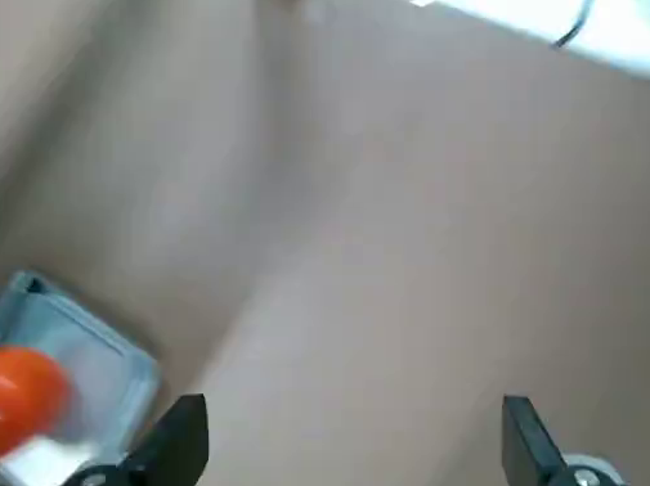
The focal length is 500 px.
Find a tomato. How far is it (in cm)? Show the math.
Pixel: (18, 385)
Edges: (20, 347), (20, 442)
Size in pixels = 442 - 347 = 95 px
Actual size ≈ 7.1 cm
Depth = focal length · actual size / size in pixels = 500 · 7.1 / 95 = 37.4 cm
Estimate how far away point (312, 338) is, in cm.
40.9
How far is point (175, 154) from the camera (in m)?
0.488
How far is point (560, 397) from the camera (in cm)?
34.8
